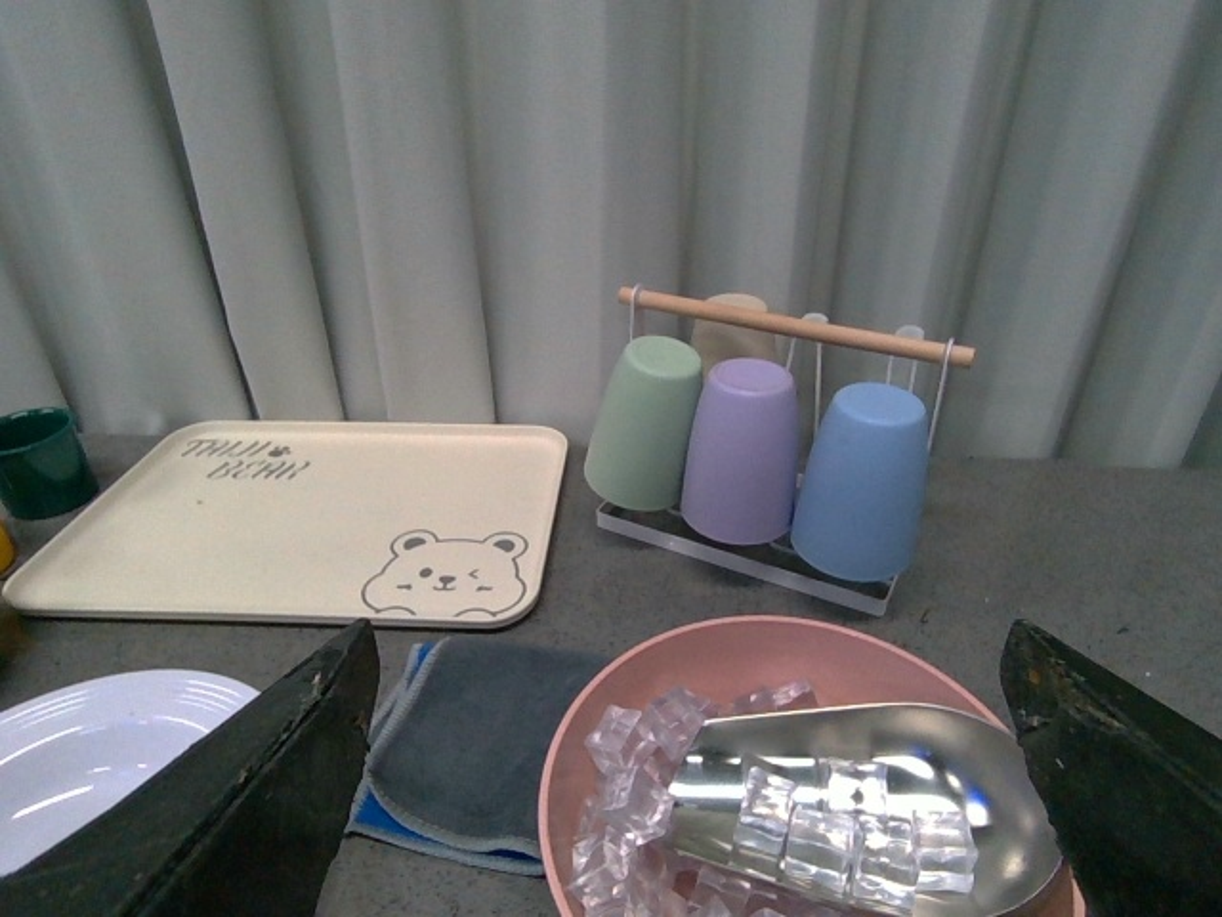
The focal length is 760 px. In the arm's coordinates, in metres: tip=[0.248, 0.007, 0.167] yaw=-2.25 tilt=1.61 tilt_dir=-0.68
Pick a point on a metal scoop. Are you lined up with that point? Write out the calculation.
Metal scoop: pixel (948, 759)
Where the gripper would land if lowered straight down: below the picture
Offset right in the picture ≈ 0.120 m
Offset up in the picture ≈ 0.136 m
Picture right, in the arm's axes = (cos(yaw), sin(yaw)) = (cos(-2.25), sin(-2.25)) = (-0.628, -0.778)
Picture up, in the arm's axes = (-sin(yaw), cos(yaw)) = (0.778, -0.628)
Move = offset right · picture right + offset up · picture up = 0.120 · (-0.628, -0.778) + 0.136 · (0.778, -0.628) = (0.030, -0.179) m
Target = tip + move = (0.248, 0.007) + (0.030, -0.179) = (0.278, -0.172) m
Distance to move = √(0.030² + (-0.179)²) = 0.181 m
Lined up (within 0.02 m)? 0.181 ≥ 0.02, so no
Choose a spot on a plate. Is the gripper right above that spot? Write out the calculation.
Plate: pixel (83, 744)
Where the gripper would land if lowered straight down: below the picture
Offset right in the picture ≈ -0.306 m
Offset up in the picture ≈ 0.213 m
Picture right, in the arm's axes = (cos(yaw), sin(yaw)) = (cos(-2.25), sin(-2.25)) = (-0.628, -0.778)
Picture up, in the arm's axes = (-sin(yaw), cos(yaw)) = (0.778, -0.628)
Move = offset right · picture right + offset up · picture up = -0.306 · (-0.628, -0.778) + 0.213 · (0.778, -0.628) = (0.358, 0.104) m
Target = tip + move = (0.248, 0.007) + (0.358, 0.104) = (0.606, 0.111) m
Distance to move = √(0.358² + 0.104²) = 0.373 m
Lined up (within 0.02 m)? 0.373 ≥ 0.02, so no
